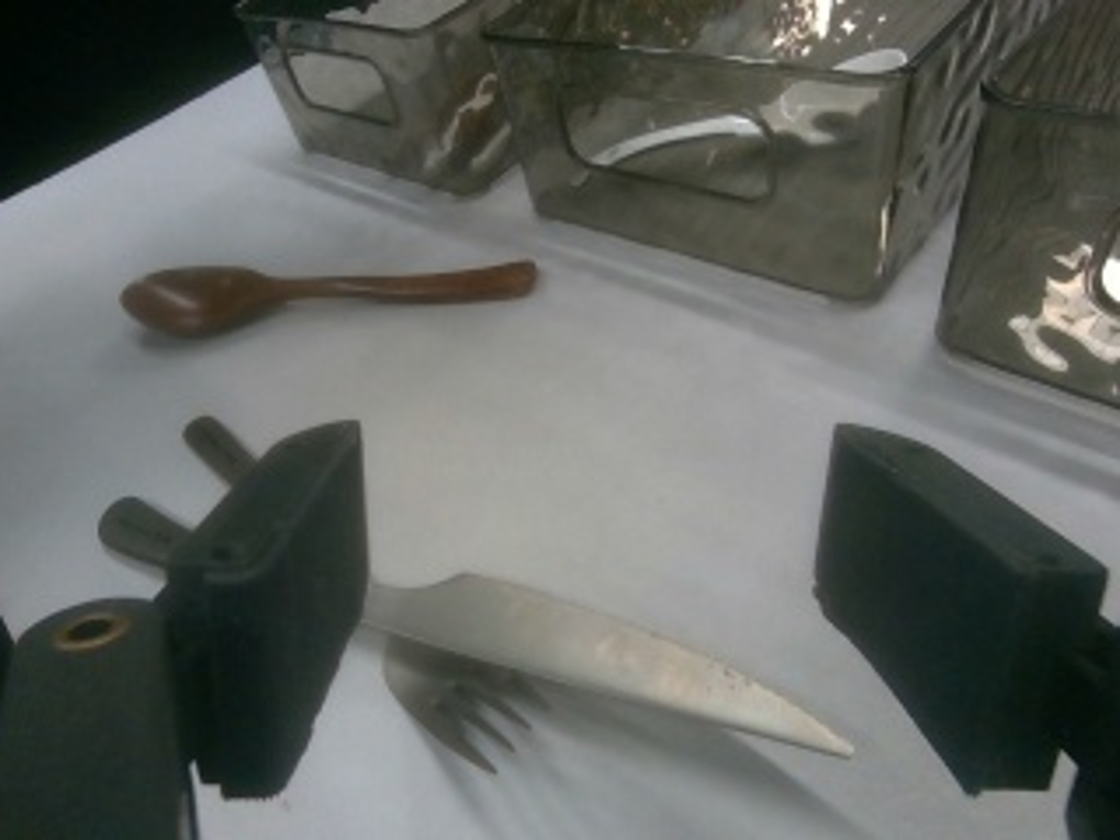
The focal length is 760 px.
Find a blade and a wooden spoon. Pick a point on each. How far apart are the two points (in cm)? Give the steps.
Blade: at (477, 617), depth ≈ 18.4 cm
Wooden spoon: at (187, 302), depth ≈ 31.4 cm
Offset in the image plane ≈ 16.0 cm
Depth offset = 31.4 - 18.4 = 13.0 cm
Distance = √(offset in the image plane² + depth offset²) = √(16.0² + 13.0²) = 20.6 cm
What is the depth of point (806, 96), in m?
0.204
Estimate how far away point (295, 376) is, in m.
0.289
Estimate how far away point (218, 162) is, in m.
0.444
